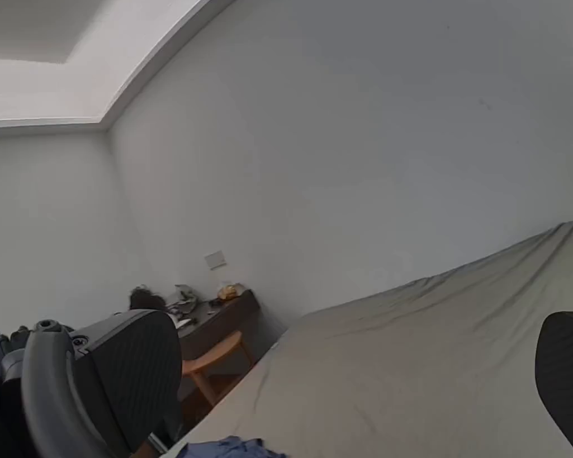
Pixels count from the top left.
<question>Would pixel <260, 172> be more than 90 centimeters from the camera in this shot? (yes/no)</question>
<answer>yes</answer>
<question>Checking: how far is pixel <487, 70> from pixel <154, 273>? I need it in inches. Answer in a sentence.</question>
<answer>The Euclidean distance from pixel <487, 70> to pixel <154, 273> measures 103.8 inches.</answer>
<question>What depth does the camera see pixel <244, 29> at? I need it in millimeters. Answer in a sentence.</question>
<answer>Pixel <244, 29> is at a depth of 1557 millimeters.</answer>
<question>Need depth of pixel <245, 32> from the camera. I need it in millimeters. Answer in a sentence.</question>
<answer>The depth of pixel <245, 32> is 1557 millimeters.</answer>
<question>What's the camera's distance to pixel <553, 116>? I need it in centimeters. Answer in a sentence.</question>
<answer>Relative to the camera, pixel <553, 116> sits at a depth of 92.8 centimeters.</answer>
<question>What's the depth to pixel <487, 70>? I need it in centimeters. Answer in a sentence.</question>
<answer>In camera coordinates, pixel <487, 70> has a depth of 102.1 centimeters.</answer>
